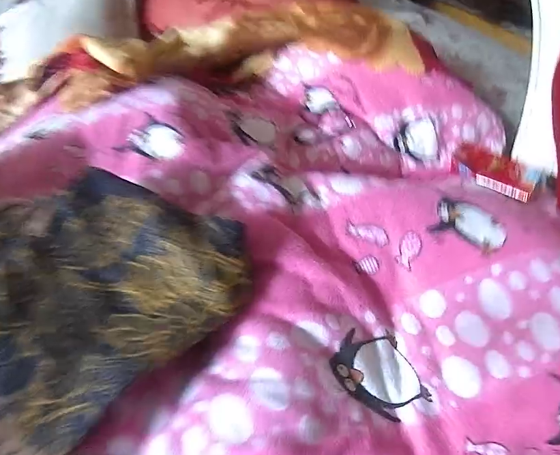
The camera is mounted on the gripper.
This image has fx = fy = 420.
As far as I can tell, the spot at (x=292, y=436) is 17 cm from the camera.
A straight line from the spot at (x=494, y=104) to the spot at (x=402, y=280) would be 39 cm long.
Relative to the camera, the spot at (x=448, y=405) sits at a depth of 20 cm.
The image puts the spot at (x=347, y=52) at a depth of 42 cm.
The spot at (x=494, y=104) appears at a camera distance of 49 cm.
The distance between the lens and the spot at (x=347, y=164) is 37 cm.
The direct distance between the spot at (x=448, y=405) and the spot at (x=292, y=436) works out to 9 cm.
